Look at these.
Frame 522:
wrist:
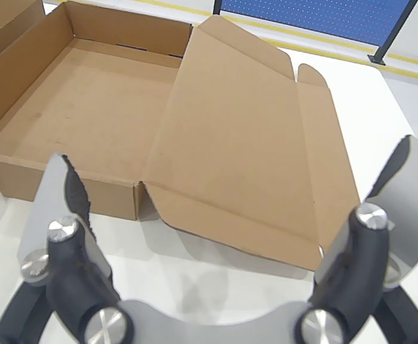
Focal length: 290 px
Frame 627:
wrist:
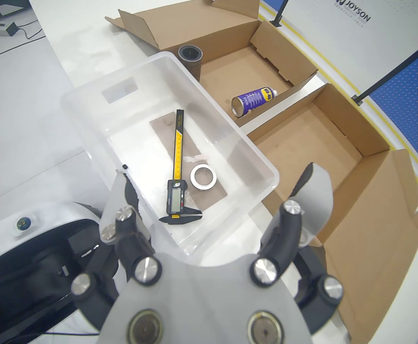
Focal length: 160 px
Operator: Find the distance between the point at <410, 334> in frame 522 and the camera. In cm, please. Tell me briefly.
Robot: The point at <410, 334> in frame 522 sits about 7.4 cm away.
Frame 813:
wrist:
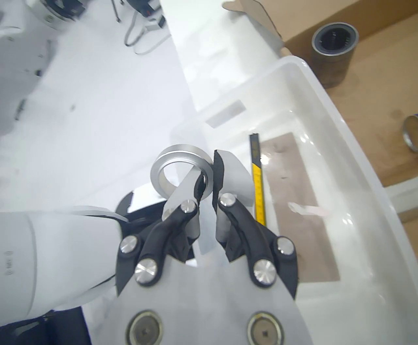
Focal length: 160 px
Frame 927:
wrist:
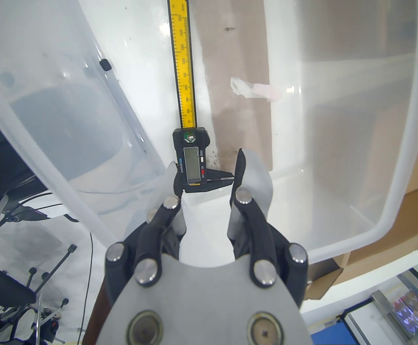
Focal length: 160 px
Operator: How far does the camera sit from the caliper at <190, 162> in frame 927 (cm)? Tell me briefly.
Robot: Estimated at 15.7 cm.
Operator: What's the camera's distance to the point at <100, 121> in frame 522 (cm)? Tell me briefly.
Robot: The camera is 37.7 cm from the point at <100, 121> in frame 522.
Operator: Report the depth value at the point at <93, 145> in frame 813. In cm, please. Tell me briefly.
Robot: That's 190.5 cm.
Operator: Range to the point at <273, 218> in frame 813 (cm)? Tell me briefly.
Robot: Its depth is about 23.9 cm.
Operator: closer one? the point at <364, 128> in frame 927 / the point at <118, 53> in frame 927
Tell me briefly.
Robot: The point at <364, 128> in frame 927 is closer to the camera.
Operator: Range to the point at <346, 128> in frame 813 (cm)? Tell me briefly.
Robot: Somewhere near 13.7 cm.
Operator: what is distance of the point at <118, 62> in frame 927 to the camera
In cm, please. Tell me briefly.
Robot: Roughly 12.9 cm.
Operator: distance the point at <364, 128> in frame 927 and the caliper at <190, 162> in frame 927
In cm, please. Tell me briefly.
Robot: Just about 14.2 cm.
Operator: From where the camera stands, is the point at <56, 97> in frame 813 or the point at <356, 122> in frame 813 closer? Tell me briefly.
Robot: Pretty sure it's the point at <356, 122> in frame 813.
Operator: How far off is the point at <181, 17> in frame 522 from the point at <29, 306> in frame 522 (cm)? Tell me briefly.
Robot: About 245.2 cm apart.
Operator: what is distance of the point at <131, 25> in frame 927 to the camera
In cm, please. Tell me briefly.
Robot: Maybe 11.8 cm.
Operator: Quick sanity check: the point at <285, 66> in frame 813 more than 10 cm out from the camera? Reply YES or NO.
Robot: YES
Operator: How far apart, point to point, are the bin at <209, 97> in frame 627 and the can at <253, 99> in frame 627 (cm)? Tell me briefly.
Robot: They're about 12.9 cm apart.
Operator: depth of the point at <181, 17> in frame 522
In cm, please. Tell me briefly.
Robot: It's roughly 216.9 cm from the lens.
